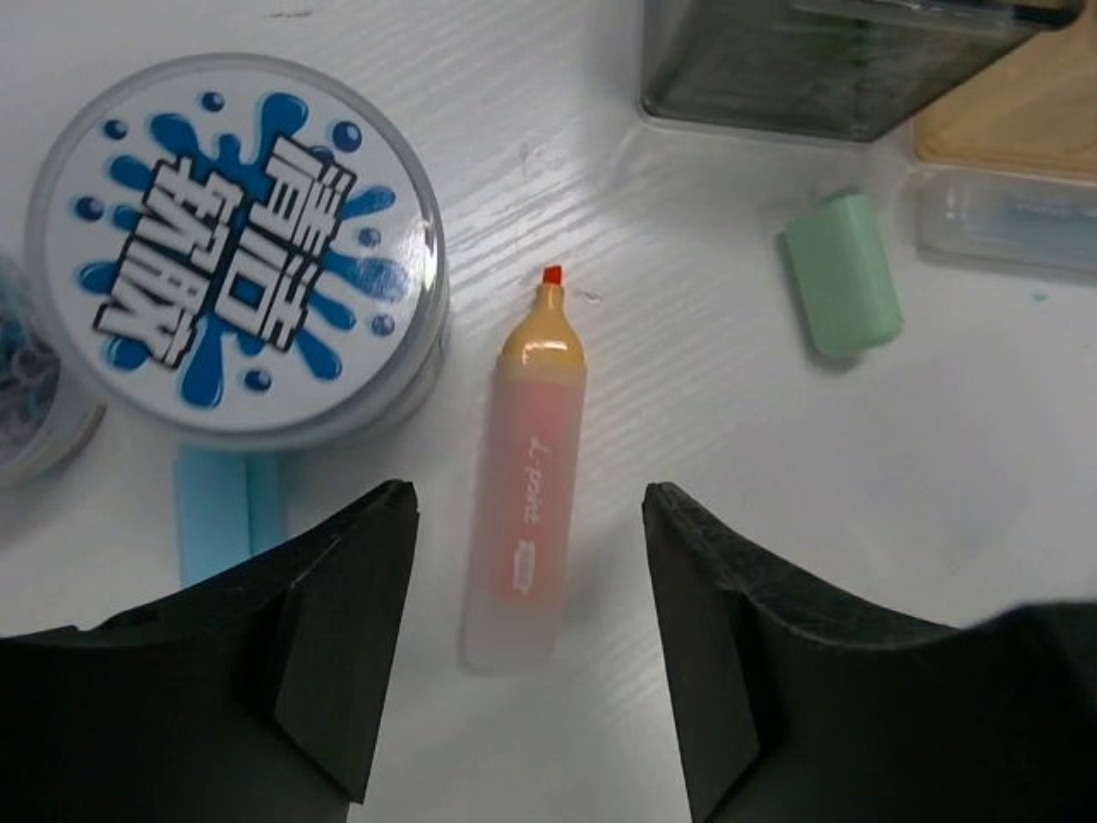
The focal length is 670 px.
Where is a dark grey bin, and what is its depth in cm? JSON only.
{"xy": [825, 69], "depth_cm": 15.5}
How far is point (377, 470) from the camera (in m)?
0.174
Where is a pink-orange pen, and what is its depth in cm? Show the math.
Position in the image: (523, 489)
Endpoints: (506, 669), (549, 267)
Span in pixels = sqrt((549 - 506)**2 + (669 - 267)**2) = 404 px
Real span ~ 10.6 cm
Distance = focal length * real span / span in pixels = 670 * 10.6 / 404 = 17.6 cm
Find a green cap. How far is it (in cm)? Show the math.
Position in the image: (842, 275)
Endpoints: (818, 203), (862, 353)
Span in pixels = sqrt((862 - 818)**2 + (353 - 203)**2) = 156 px
Real span ~ 4.2 cm
Distance = focal length * real span / span in pixels = 670 * 4.2 / 156 = 18.0 cm
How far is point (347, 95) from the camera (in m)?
0.107
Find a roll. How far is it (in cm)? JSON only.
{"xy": [240, 249], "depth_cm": 10.5}
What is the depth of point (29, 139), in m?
0.165
